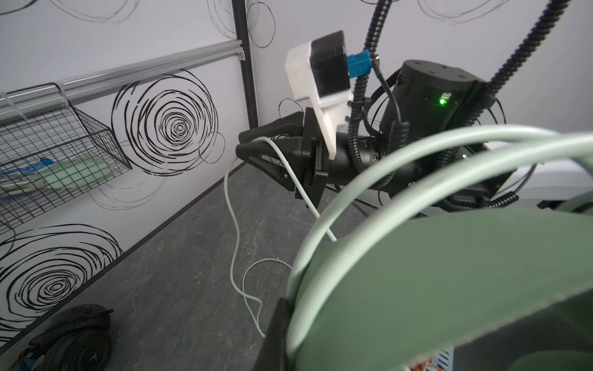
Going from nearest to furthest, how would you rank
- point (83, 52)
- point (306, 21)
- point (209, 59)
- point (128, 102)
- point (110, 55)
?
point (83, 52) → point (110, 55) → point (128, 102) → point (306, 21) → point (209, 59)

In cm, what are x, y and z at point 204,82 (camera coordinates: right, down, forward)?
(-29.7, -32.9, 68.4)

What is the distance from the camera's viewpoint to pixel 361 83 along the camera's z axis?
0.533ft

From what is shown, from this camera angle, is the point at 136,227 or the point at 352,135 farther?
the point at 136,227

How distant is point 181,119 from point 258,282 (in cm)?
52.9

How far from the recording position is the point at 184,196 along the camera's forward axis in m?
0.769

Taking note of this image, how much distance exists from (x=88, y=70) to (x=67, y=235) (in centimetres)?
38.2

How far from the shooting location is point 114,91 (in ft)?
1.648

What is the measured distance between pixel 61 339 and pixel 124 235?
292mm

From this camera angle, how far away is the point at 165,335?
0.477 meters

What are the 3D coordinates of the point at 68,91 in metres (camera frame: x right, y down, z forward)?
(-0.459, -0.185, 0.420)

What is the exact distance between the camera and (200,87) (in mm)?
681

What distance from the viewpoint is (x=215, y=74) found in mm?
707

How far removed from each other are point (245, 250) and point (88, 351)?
360 mm

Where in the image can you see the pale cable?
(237, 236)

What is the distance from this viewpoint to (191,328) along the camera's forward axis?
0.486m

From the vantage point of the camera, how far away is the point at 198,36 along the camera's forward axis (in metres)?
0.615

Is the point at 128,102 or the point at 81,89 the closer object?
the point at 81,89
